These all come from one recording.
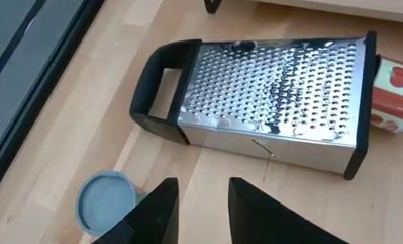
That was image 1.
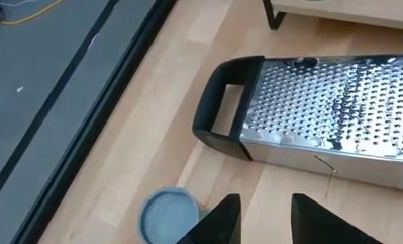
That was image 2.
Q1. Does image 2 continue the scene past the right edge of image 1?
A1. No

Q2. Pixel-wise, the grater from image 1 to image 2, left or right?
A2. Right

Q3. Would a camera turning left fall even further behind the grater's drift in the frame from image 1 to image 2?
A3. Yes

